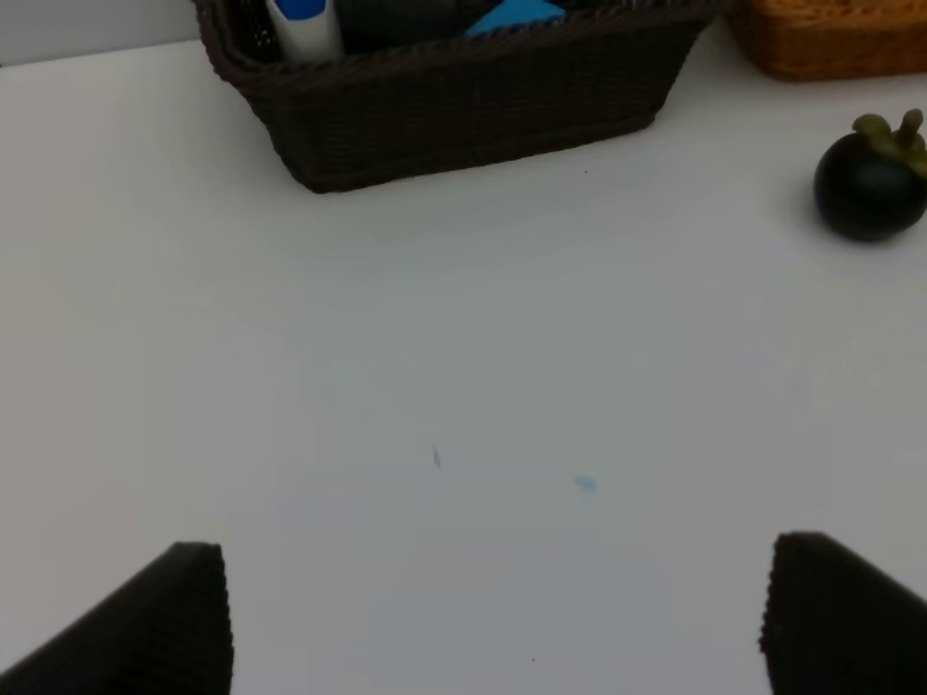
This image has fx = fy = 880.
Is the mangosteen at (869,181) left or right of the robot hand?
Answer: Right.
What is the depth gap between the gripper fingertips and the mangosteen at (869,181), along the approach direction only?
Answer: 36.3cm.
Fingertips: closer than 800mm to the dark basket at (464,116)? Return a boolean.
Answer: True
